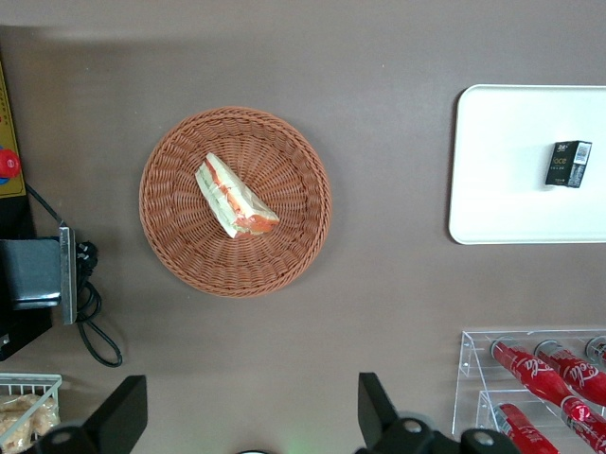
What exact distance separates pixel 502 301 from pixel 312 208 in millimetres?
396

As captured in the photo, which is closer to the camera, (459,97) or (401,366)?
(459,97)

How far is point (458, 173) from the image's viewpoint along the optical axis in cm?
62.5

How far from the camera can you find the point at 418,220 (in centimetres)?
63.8

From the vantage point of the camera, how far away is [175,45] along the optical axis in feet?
1.86

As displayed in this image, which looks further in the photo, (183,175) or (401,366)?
(401,366)

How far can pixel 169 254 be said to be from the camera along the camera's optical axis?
1.884 ft

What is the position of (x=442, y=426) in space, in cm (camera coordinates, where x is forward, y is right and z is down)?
(71.6, 26.9, 38.2)

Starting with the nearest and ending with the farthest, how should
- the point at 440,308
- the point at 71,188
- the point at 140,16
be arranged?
the point at 140,16 → the point at 71,188 → the point at 440,308

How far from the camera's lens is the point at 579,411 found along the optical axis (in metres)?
0.52

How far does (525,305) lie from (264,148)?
554 mm

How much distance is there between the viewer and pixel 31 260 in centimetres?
55.6

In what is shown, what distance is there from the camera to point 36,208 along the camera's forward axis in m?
0.60

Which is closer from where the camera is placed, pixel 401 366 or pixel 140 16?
pixel 140 16

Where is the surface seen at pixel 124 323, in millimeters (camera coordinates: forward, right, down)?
(647, -320, 161)

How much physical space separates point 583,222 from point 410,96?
388 millimetres

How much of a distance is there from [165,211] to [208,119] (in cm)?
16.2

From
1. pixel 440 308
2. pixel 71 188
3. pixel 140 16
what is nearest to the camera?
pixel 140 16

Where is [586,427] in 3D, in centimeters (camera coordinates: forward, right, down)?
(50.9, 39.0, 27.2)

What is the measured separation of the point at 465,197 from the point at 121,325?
2.112 feet

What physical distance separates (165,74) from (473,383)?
0.78 m

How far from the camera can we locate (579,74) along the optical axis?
0.60 metres

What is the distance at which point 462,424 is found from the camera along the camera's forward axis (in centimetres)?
71.6
